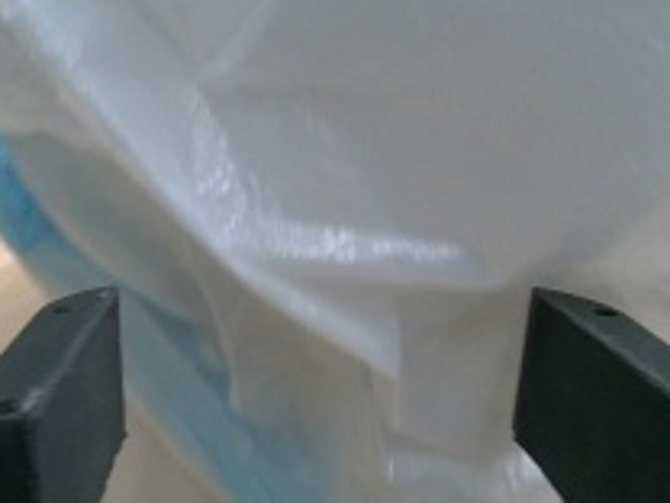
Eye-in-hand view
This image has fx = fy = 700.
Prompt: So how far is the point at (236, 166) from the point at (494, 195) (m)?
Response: 0.035 meters.

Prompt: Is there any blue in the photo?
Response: Yes, there is.

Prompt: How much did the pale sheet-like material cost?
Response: The photo can't show that.

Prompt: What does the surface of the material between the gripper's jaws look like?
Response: It is creased and slightly shiny, with bright highlights along a fold.

